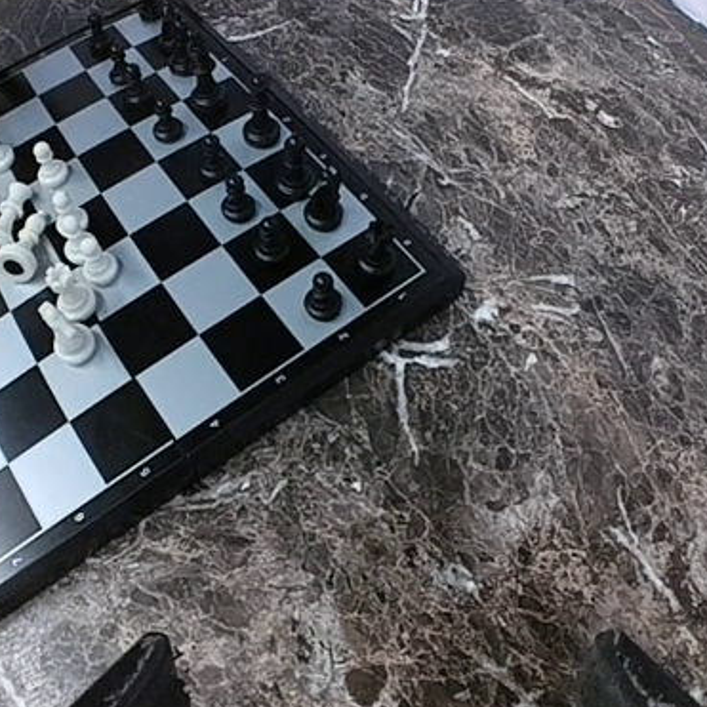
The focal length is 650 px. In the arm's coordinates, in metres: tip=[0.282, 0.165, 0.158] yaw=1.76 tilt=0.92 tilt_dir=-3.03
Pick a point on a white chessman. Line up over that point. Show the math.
White chessman: at (75, 298)
Where the gripper would land: (342, 658)
Error right in the picture ≈ -0.118 m
Error up in the picture ≈ 0.135 m
Picture right, in the arm's axes = (cos(yaw), sin(yaw)) = (cos(1.76), sin(1.76)) = (-0.188, 0.982)
Picture up, in the arm's axes = (-sin(yaw), cos(yaw)) = (-0.982, -0.188)
Move = error right × picture right + error up × picture up = -0.118 × (-0.188, 0.982) + 0.135 × (-0.982, -0.188) = (-0.110, -0.141) m
Goal = tip + move = (0.282, 0.165) + (-0.110, -0.141) = (0.172, 0.024) m
Length of the move = √((-0.110)² + (-0.141)²) = 0.179 m
Already lined up (within 0.02 m)? 0.179 ≥ 0.02, so no
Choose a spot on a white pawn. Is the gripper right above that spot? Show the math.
White pawn: at (100, 265)
Where the gripper would land: (342, 658)
Error right in the picture ≈ -0.111 m
Error up in the picture ≈ 0.153 m
Picture right, in the arm's axes = (cos(yaw), sin(yaw)) = (cos(1.76), sin(1.76)) = (-0.188, 0.982)
Picture up, in the arm's axes = (-sin(yaw), cos(yaw)) = (-0.982, -0.188)
Move = error right × picture right + error up × picture up = -0.111 × (-0.188, 0.982) + 0.153 × (-0.982, -0.188) = (-0.129, -0.138) m
Goal = tip + move = (0.282, 0.165) + (-0.129, -0.138) = (0.153, 0.027) m
Length of the move = √((-0.129)² + (-0.138)²) = 0.189 m
Lined up (within 0.02 m)? 0.189 ≥ 0.02, so no
